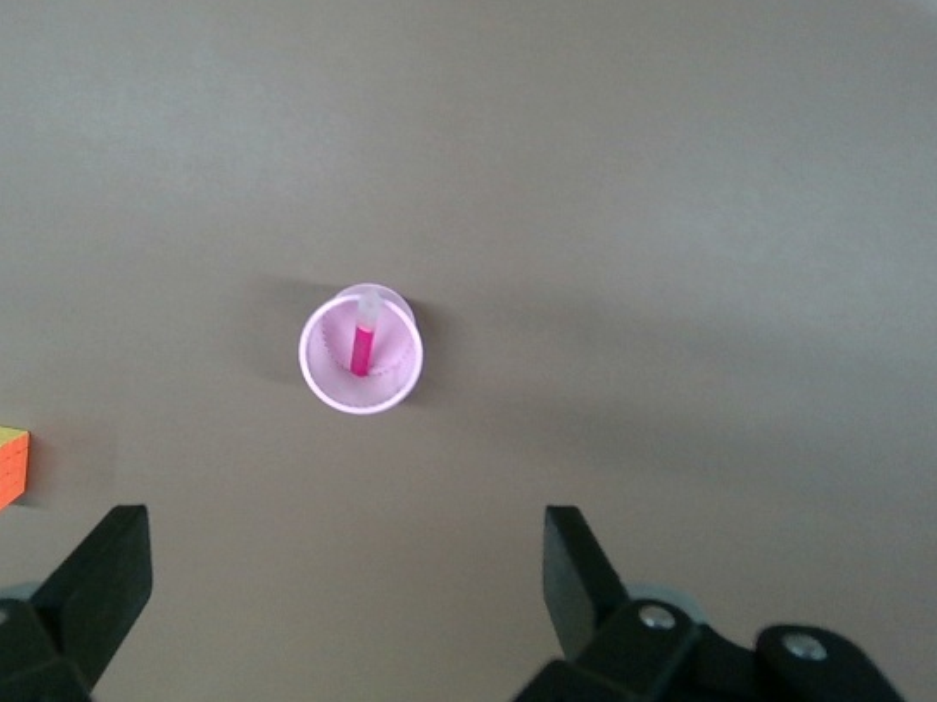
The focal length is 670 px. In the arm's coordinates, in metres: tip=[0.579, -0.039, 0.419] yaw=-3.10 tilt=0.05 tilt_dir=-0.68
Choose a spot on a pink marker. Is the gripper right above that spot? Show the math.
Pink marker: at (371, 300)
Spot straight below the gripper: (398, 342)
Offset right in the picture ≈ -0.014 m
Offset up in the picture ≈ 0.043 m
Picture right, in the arm's axes = (cos(yaw), sin(yaw)) = (cos(-3.10), sin(-3.10)) = (-0.999, -0.042)
Picture up, in the arm's axes = (-sin(yaw), cos(yaw)) = (0.042, -0.999)
Move = offset right · picture right + offset up · picture up = -0.014 · (-0.999, -0.042) + 0.043 · (0.042, -0.999) = (0.016, -0.042) m
Goal = tip + move = (0.579, -0.039) + (0.016, -0.042) = (0.595, -0.081) m
Distance to move = √(0.016² + (-0.042)²) = 0.045 m
Lined up (within 0.02 m)? 0.045 ≥ 0.02, so no
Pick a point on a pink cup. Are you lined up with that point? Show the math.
Pink cup: at (352, 390)
Spot straight below the gripper: (398, 342)
Offset right in the picture ≈ -0.035 m
Offset up in the picture ≈ -0.033 m
Picture right, in the arm's axes = (cos(yaw), sin(yaw)) = (cos(-3.10), sin(-3.10)) = (-0.999, -0.042)
Picture up, in the arm's axes = (-sin(yaw), cos(yaw)) = (0.042, -0.999)
Move = offset right · picture right + offset up · picture up = -0.035 · (-0.999, -0.042) + (-0.033) · (0.042, -0.999) = (0.034, 0.034) m
Goal = tip + move = (0.579, -0.039) + (0.034, 0.034) = (0.613, -0.005) m
Distance to move = √(0.034² + 0.034²) = 0.048 m
Lined up (within 0.02 m)? 0.048 ≥ 0.02, so no
